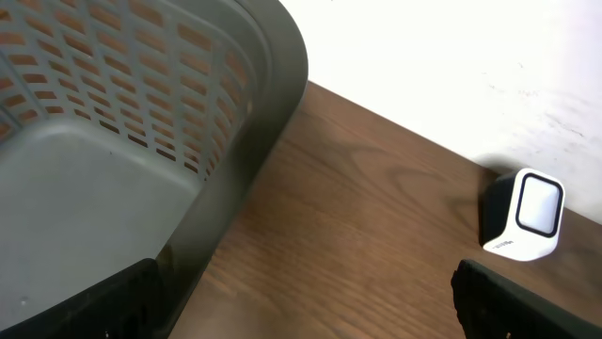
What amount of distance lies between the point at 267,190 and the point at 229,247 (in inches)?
3.57

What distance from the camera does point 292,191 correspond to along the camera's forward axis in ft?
1.42

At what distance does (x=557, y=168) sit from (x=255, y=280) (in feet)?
1.67

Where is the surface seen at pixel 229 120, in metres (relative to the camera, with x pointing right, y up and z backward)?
(-0.059, 0.040, -0.243)

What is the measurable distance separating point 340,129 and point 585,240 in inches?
19.02

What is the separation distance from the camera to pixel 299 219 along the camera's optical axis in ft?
1.37

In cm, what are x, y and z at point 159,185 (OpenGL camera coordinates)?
(-17.9, -1.9, -37.7)

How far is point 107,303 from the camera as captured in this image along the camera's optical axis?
0.07m

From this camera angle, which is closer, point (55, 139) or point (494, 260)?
point (55, 139)

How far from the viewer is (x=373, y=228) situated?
0.44m

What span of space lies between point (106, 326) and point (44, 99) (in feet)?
1.20

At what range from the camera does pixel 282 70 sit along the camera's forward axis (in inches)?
6.14

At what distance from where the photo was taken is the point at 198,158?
1.105ft

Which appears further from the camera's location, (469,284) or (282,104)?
(282,104)

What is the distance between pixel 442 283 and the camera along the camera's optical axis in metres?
0.43

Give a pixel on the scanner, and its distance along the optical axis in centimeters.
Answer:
(527, 212), 43.6 centimeters

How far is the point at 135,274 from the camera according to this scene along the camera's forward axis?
0.09 m

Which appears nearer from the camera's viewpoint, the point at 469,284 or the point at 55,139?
the point at 469,284
